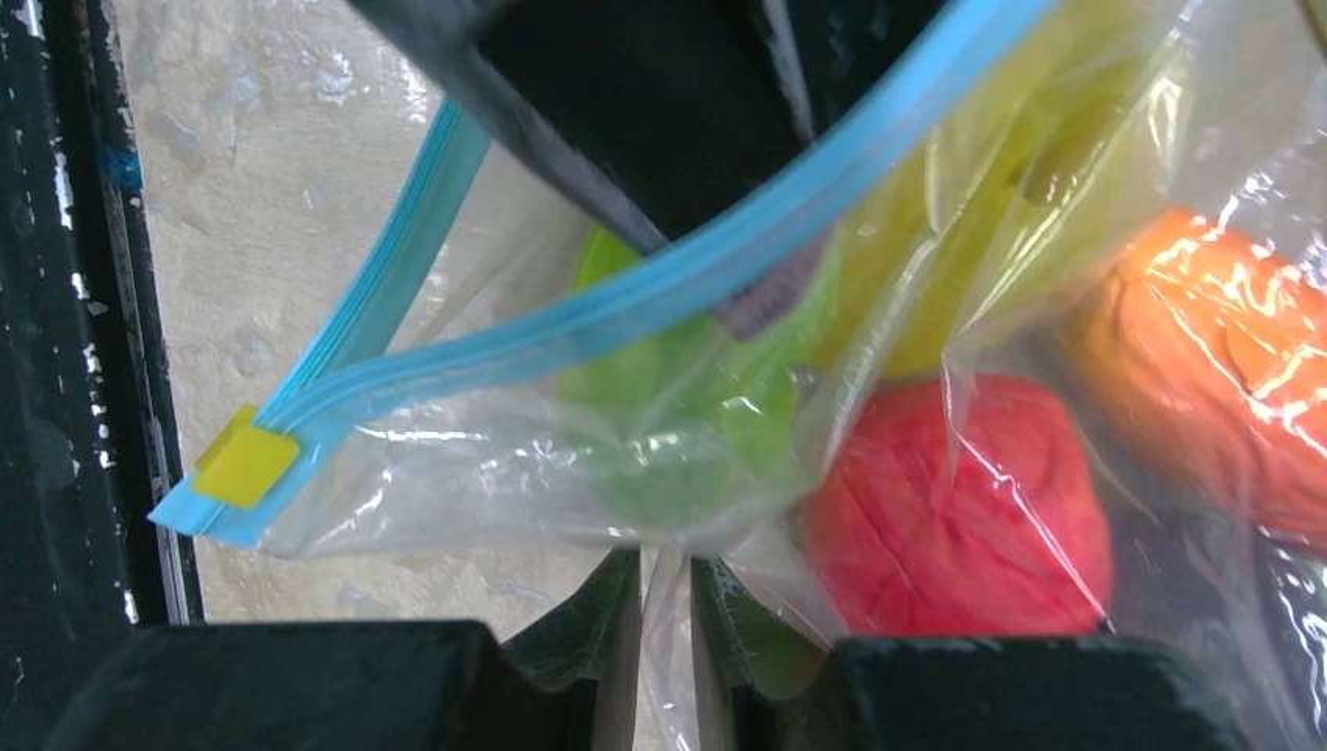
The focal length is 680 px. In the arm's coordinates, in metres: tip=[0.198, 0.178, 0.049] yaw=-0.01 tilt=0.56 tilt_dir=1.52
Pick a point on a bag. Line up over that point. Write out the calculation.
Bag: at (568, 415)
Going straight down, the gripper lands at: (661, 493)
Gap right in the picture ≈ -0.024 m
Gap up in the picture ≈ 0.020 m
Picture right, in the arm's axes = (cos(yaw), sin(yaw)) = (cos(-0.01), sin(-0.01)) = (1.000, -0.010)
Picture up, in the arm's axes = (-sin(yaw), cos(yaw)) = (0.010, 1.000)
Move = gap right × picture right + gap up × picture up = -0.024 × (1.000, -0.010) + 0.020 × (0.010, 1.000) = (-0.024, 0.020) m
New position = tip + move = (0.198, 0.178) + (-0.024, 0.020) = (0.174, 0.198) m
Length of the move = √((-0.024)² + 0.020²) = 0.031 m
Already lined up (within 0.02 m)? 0.031 ≥ 0.02, so no
